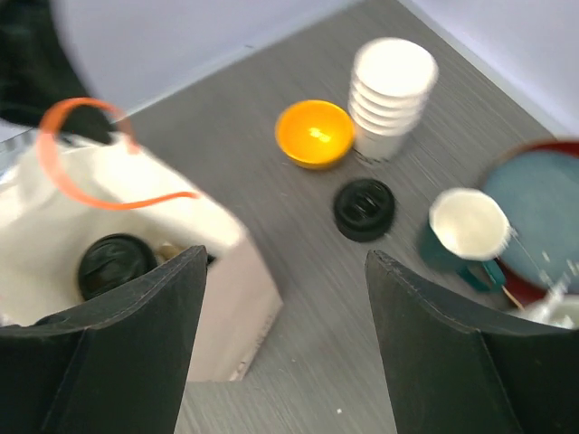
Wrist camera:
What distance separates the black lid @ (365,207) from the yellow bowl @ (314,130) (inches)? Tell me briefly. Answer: Somewhere around 6.3 inches.
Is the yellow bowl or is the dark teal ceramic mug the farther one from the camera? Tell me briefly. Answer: The yellow bowl is farther.
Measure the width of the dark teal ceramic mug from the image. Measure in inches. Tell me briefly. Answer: The dark teal ceramic mug: about 3.3 inches.
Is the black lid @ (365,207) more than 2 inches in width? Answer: yes
